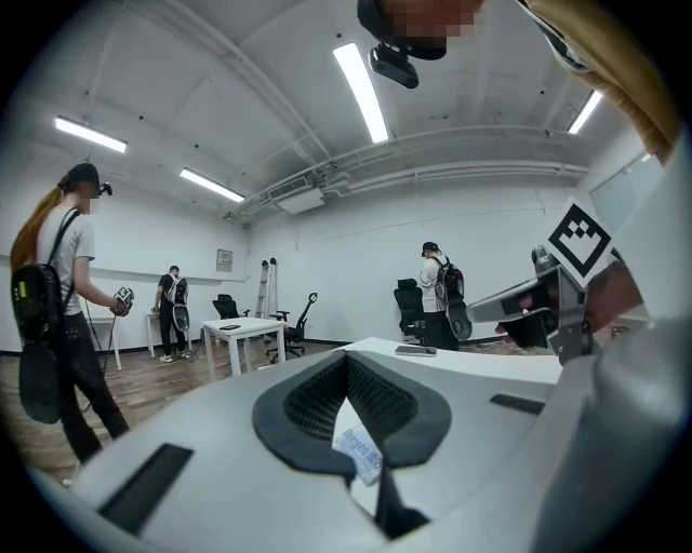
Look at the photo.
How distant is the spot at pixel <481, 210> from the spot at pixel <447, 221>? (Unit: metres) The straight-line distance between the spot at pixel <447, 221> and the spot at pixel <481, 210> is 0.70m.
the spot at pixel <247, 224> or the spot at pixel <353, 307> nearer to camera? Out of the spot at pixel <247, 224> and the spot at pixel <353, 307>, closest to the camera is the spot at pixel <353, 307>.
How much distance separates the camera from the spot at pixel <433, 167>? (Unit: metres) The photo places the spot at pixel <433, 167> at a depth of 2.13m.
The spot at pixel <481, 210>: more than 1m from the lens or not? Yes.
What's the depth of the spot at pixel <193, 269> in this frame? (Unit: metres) The distance between the camera and the spot at pixel <193, 269> comes out to 2.85m.
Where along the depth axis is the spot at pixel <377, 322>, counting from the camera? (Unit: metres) From the lens, the spot at pixel <377, 322> is about 2.83m away.
